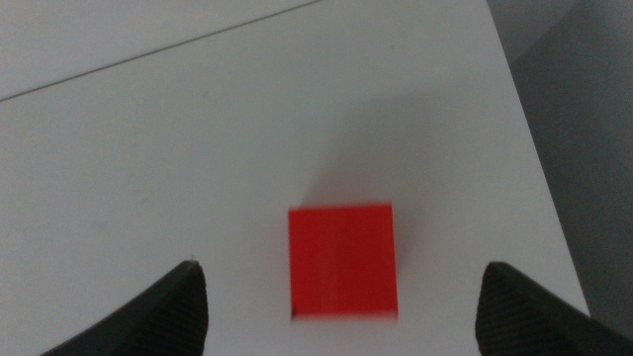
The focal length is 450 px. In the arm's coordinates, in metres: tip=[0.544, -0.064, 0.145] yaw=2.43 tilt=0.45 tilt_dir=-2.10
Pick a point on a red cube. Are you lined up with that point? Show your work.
Red cube: pixel (341, 235)
Where the gripper would land: (347, 260)
Gap right in the image ≈ -0.003 m
Gap up in the image ≈ 0.012 m
Image right, in the arm's axes = (cos(yaw), sin(yaw)) = (cos(2.43), sin(2.43)) = (-0.757, 0.653)
Image up, in the arm's axes = (-sin(yaw), cos(yaw)) = (-0.653, -0.757)
Move = gap right * image right + gap up * image up = -0.003 * (-0.757, 0.653) + 0.012 * (-0.653, -0.757) = (-0.006, -0.011) m
Target = tip + move = (0.544, -0.064) + (-0.006, -0.011) = (0.538, -0.075) m
Distance to move = sqrt((-0.006)^2 + (-0.011)^2) = 0.013 m
Lined up (within 0.02 m)? 0.013 < 0.02, so yes
